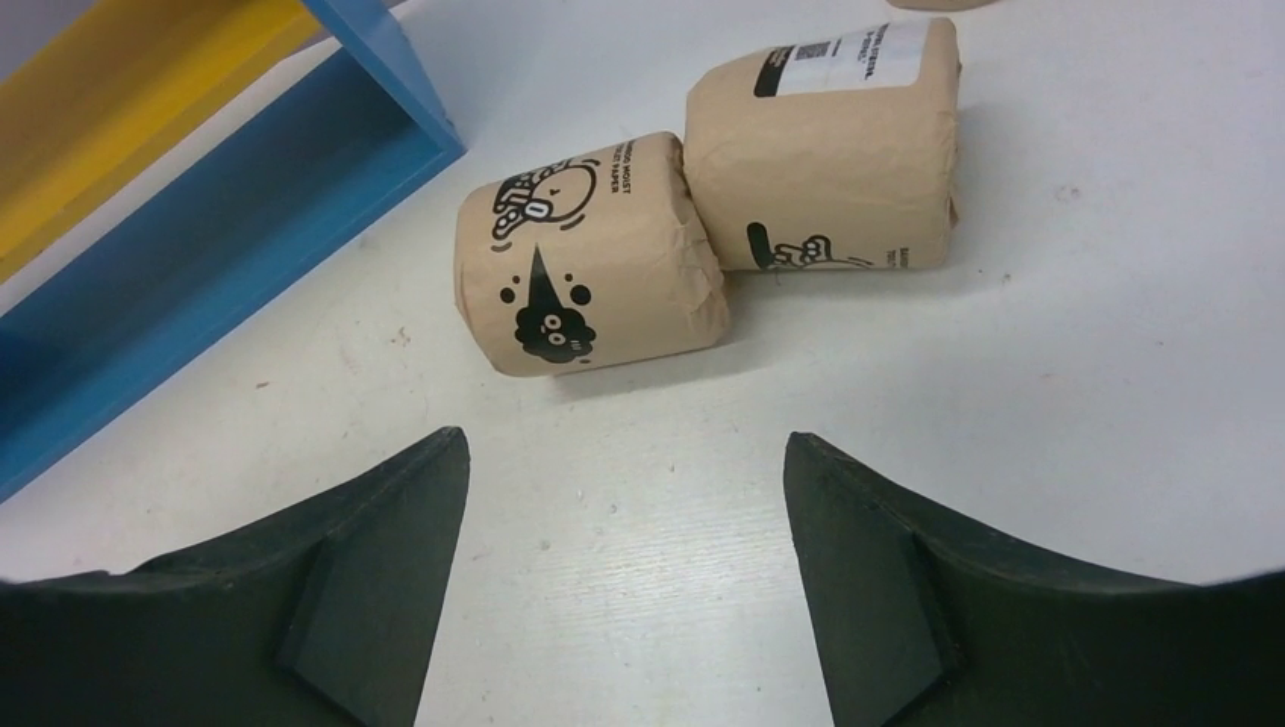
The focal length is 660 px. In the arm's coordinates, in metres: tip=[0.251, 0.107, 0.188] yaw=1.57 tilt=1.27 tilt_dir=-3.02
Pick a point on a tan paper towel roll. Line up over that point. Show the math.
Tan paper towel roll: pixel (587, 265)
Going straight down, the gripper lands at: (776, 537)
Gap right in the image ~ -0.060 m
Gap up in the image ~ 0.112 m
Image right, in the arm's axes = (cos(yaw), sin(yaw)) = (cos(1.57), sin(1.57)) = (0.001, 1.000)
Image up, in the arm's axes = (-sin(yaw), cos(yaw)) = (-1.000, 0.001)
Move = gap right * image right + gap up * image up = -0.060 * (0.001, 1.000) + 0.112 * (-1.000, 0.001) = (-0.112, -0.060) m
Goal = tip + move = (0.251, 0.107) + (-0.112, -0.060) = (0.139, 0.047) m
Length of the move = sqrt((-0.112)**2 + (-0.060)**2) = 0.127 m
Lined up already (within 0.02 m)? 0.127 >= 0.02, so no
